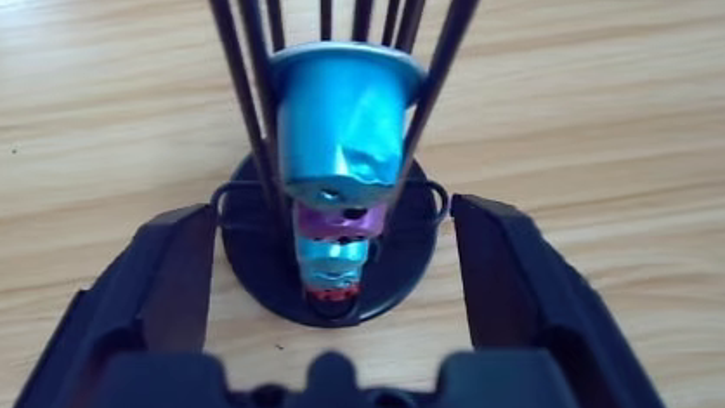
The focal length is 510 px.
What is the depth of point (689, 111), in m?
0.291
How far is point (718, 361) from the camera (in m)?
0.254
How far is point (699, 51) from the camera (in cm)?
30.1
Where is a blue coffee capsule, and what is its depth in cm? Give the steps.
Position in the image: (344, 94)
Edges: (347, 44), (347, 205)
Apparent size = 205 - 44 = 161 px
True size ≈ 3.0 cm
Depth = focal length × true size / apparent size = 510 × 3.0 / 161 = 9.5 cm
